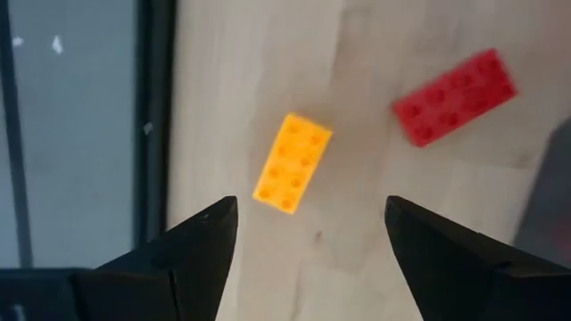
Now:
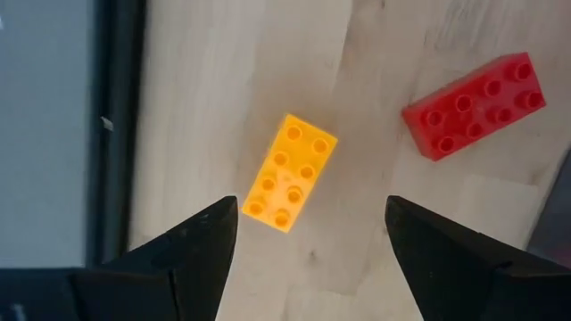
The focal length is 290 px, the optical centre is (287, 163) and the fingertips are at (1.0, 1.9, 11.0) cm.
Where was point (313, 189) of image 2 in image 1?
[313, 174]
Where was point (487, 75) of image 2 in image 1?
[459, 70]
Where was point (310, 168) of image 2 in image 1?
[307, 158]
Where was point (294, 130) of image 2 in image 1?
[294, 127]
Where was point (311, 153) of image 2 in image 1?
[308, 146]
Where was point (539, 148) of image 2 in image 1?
[522, 133]
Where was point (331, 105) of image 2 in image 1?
[327, 102]
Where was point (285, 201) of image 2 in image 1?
[289, 187]
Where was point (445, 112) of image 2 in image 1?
[424, 105]
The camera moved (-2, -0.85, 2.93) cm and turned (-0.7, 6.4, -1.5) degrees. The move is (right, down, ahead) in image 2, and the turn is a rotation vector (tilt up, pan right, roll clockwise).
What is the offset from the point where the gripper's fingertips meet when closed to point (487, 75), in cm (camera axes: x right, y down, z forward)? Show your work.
Same point in image 1: (459, 70)
Lens distortion: small
With the camera's turn undone = (459, 70) rotated by (0.7, -6.4, 1.5) degrees = (421, 75)
Parallax in x = 421 - 487 = -66 px
Pixels from centre = 421 - 287 = 134 px
Depth = (focal length · move right - pixels from centre · move ahead) / parallax = (290 · (-2) - 134 · 2.93) / (-66) = (-580 - 392.62) / (-66) = -972.62 / (-66) = 14.7 cm
Right of the camera ≈ 10.3 cm
Down from the camera ≈ -4.5 cm
From the fingertips = (right, down, depth) - fingertips = (10.3, -4.5, 14.7) - (1.0, 1.9, 11.0) = (9.3, -6.4, 3.7) cm
Between the fingers? no
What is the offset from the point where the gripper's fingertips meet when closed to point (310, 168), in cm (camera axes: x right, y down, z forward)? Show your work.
Same point in image 1: (307, 158)
Lens distortion: small
With the camera's turn undone = (307, 158) rotated by (0.7, -6.4, 1.5) degrees = (275, 155)
Parallax in x = 275 - 310 = -35 px
Pixels from centre = 275 - 287 = -12 px
Depth = (focal length · move right - pixels from centre · move ahead) / parallax = (290 · (-2) - (-12) · 2.93) / (-35) = (-580 - (-35.16)) / (-35) = -544.84 / (-35) = 15.6 cm
Right of the camera = (x - centre x) · depth / focal length = (310 - 287) · 15.6 / 290 = 1.2 cm
Down from the camera = (y - centre y) · depth / focal length = (168 - 163) · 15.6 / 290 = 0.3 cm
From the fingertips = (right, down, depth) - fingertips = (1.2, 0.3, 15.6) - (1.0, 1.9, 11.0) = (0.2, -1.6, 4.6) cm
Between the fingers? no
